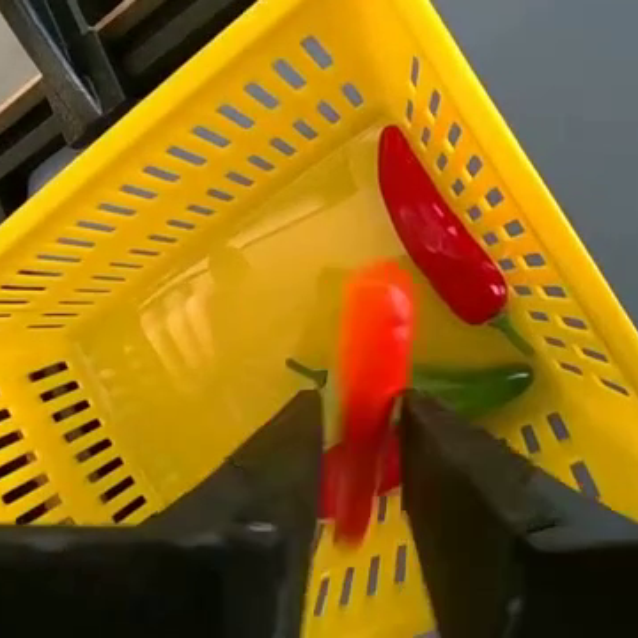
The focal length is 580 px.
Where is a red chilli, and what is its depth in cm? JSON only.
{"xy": [440, 233], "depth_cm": 14.0}
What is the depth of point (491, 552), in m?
0.061
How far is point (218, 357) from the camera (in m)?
0.174
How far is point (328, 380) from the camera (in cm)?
16.1
